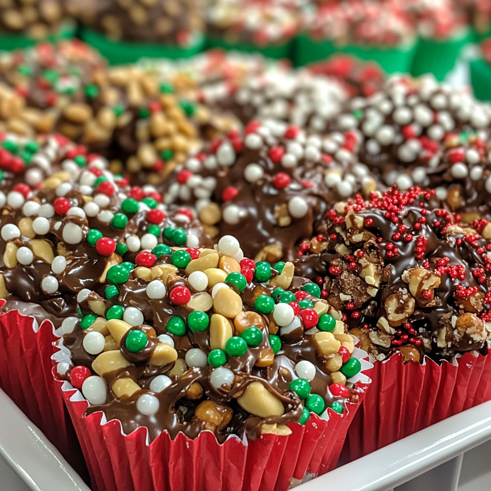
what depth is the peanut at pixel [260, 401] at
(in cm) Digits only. 20.4
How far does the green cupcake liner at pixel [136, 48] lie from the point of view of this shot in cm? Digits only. 58.9
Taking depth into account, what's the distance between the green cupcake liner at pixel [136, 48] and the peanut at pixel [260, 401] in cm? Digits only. 42.3
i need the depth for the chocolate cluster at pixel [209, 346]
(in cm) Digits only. 21.1
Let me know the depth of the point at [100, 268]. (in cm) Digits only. 24.0
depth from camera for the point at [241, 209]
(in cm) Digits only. 27.9
